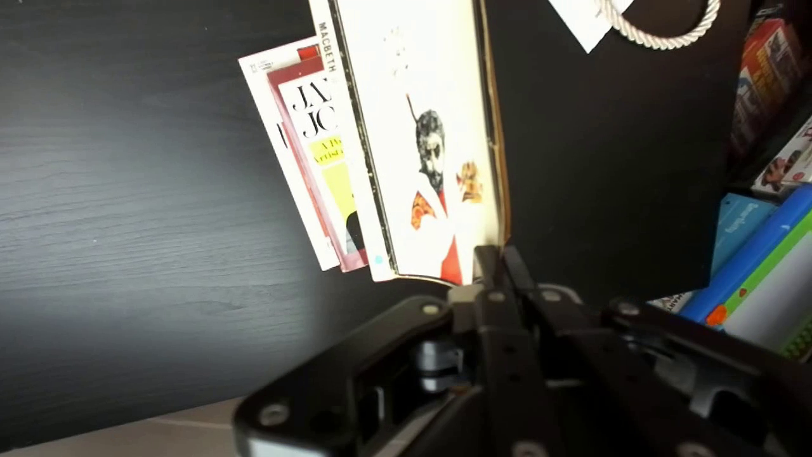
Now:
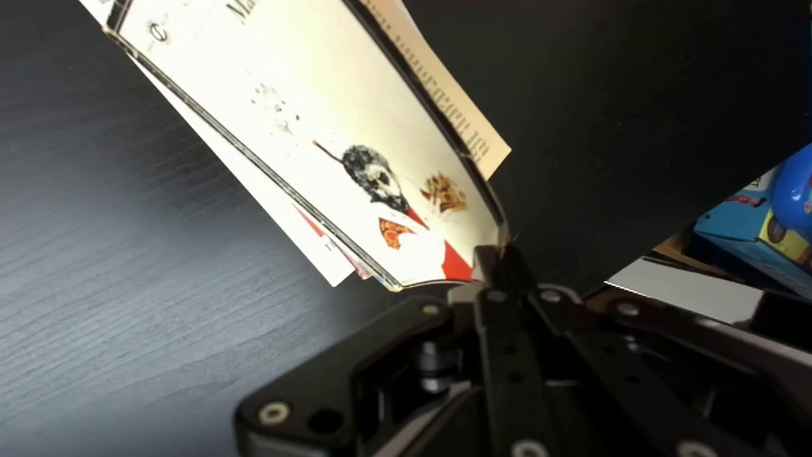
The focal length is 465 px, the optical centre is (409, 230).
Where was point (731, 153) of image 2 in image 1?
[632, 275]
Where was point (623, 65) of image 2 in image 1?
[563, 191]
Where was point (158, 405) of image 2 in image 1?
[192, 305]
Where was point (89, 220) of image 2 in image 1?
[198, 183]
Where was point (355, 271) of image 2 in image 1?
[339, 265]
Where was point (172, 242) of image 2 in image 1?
[238, 210]
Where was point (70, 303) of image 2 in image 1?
[169, 226]
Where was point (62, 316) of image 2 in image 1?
[162, 232]
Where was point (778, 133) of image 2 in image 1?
[675, 273]
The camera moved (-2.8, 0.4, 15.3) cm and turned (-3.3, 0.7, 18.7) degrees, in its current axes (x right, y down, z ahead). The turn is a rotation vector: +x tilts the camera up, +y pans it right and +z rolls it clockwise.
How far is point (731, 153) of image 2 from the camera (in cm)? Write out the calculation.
Same point in image 1: (632, 275)
Lens distortion: small
Corrected for the turn = (632, 275) rotated by (3.3, -0.7, -18.7) degrees = (624, 176)
Disparity in x = 624 − 731 = -107 px
Pixels from centre = 624 − 409 = 215 px
Depth = (focal length × move right − pixels from centre × move ahead) ÷ disparity = (465 × (-2.8) − 215 × 15.3) ÷ (-107) = (-1302 − 3289.5) ÷ (-107) = -4591.5 ÷ (-107) = 42.9 cm
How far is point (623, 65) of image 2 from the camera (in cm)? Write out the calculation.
Same point in image 1: (563, 191)
Lens distortion: small
Corrected for the turn = (563, 191) rotated by (3.3, -0.7, -18.7) degrees = (533, 118)
Disparity in x = 533 − 623 = -90 px
Pixels from centre = 533 − 409 = 124 px
Depth = (focal length × move right − pixels from centre × move ahead) ÷ disparity = (465 × (-2.8) − 124 × 15.3) ÷ (-90) = (-1302 − 1897.2) ÷ (-90) = -3199.2 ÷ (-90) = 35.5 cm
